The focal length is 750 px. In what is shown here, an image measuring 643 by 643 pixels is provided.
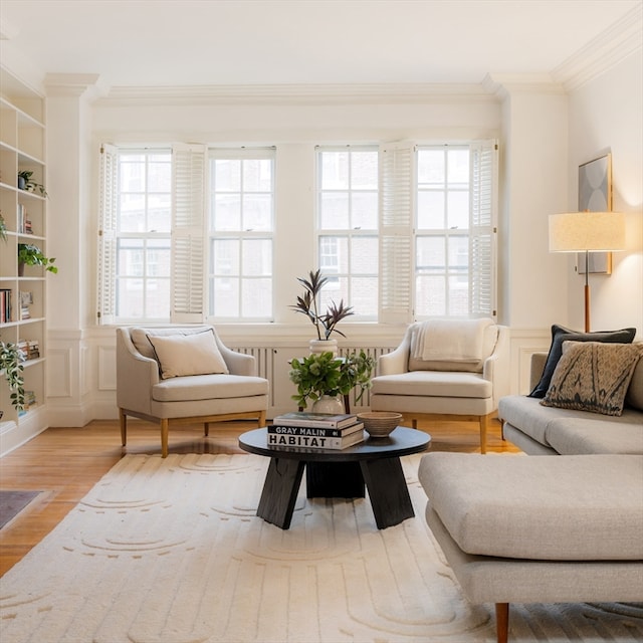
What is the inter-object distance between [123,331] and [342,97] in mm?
2601

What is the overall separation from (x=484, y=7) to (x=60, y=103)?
3287 mm

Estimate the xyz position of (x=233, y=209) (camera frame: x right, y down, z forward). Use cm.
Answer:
(-73, -93, 623)

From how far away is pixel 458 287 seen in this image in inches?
242

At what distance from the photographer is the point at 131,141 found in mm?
6113

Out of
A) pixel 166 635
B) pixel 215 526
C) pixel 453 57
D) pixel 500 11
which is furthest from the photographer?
pixel 453 57

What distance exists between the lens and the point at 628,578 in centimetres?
212

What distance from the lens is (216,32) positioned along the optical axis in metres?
4.78

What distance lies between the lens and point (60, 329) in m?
5.78

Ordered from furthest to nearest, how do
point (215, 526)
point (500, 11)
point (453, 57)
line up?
point (453, 57)
point (500, 11)
point (215, 526)

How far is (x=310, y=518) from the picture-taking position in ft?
11.4

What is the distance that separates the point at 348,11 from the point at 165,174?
238 cm

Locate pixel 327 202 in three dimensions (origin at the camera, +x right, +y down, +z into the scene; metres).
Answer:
(0.05, -0.99, 6.21)

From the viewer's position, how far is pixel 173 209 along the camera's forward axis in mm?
6070

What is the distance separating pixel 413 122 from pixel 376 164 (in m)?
0.45

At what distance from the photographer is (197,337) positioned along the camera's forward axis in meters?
5.37

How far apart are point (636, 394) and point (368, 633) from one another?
2113 mm

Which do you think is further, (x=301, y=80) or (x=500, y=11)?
(x=301, y=80)

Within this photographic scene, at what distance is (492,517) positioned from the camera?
2.12 meters

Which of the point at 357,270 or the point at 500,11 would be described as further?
the point at 357,270

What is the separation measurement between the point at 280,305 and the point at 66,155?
2.04 metres

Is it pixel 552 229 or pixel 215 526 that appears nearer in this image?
pixel 215 526

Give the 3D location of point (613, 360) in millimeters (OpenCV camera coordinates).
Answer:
(1483, 196, 3793)
